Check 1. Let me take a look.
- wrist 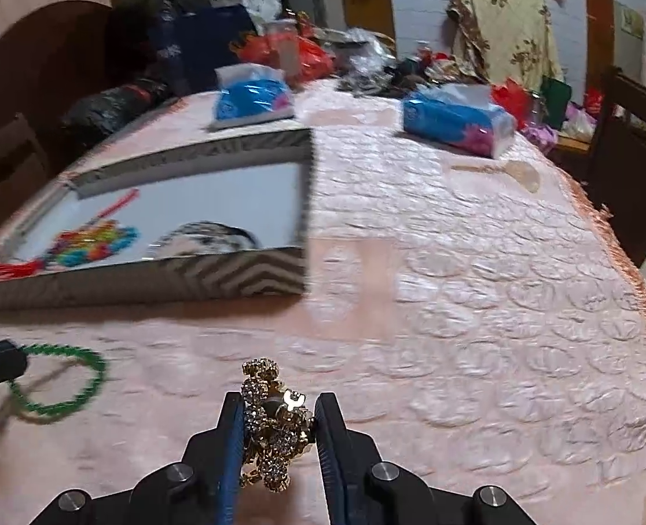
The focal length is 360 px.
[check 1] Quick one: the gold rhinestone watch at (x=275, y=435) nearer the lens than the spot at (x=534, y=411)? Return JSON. {"answer": true}
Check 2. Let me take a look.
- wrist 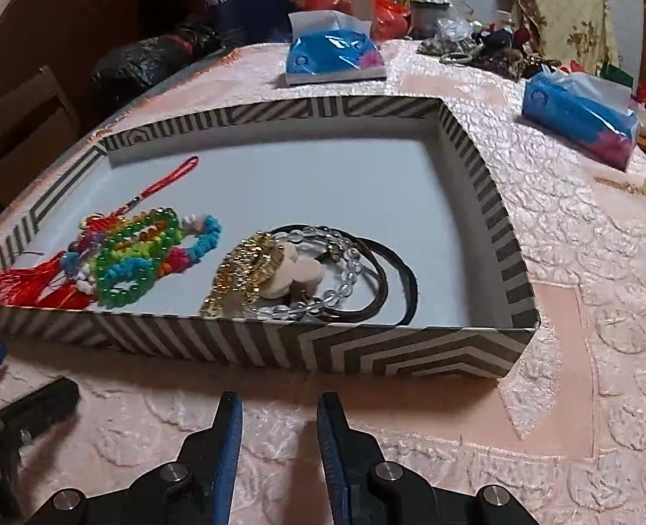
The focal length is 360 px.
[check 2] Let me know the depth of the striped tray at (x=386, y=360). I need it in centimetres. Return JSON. {"answer_cm": 12.8}
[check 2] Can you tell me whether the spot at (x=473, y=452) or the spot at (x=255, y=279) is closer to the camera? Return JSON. {"answer": "spot at (x=473, y=452)"}
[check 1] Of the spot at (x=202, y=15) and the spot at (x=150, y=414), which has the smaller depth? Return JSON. {"answer": "spot at (x=150, y=414)"}
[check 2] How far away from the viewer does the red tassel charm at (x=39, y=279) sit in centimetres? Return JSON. {"answer_cm": 19.6}
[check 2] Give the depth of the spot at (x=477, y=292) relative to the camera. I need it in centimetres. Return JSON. {"answer_cm": 16.0}
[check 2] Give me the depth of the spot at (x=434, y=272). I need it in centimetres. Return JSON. {"answer_cm": 17.6}
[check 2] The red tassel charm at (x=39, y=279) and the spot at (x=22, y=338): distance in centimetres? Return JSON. {"answer_cm": 4.7}
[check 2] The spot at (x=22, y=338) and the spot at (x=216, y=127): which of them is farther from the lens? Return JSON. {"answer": "spot at (x=216, y=127)"}
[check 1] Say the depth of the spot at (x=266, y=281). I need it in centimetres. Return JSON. {"answer_cm": 21.1}
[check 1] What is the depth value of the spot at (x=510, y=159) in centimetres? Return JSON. {"answer_cm": 38.1}
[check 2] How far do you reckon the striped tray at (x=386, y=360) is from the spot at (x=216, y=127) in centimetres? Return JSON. {"answer_cm": 26.4}
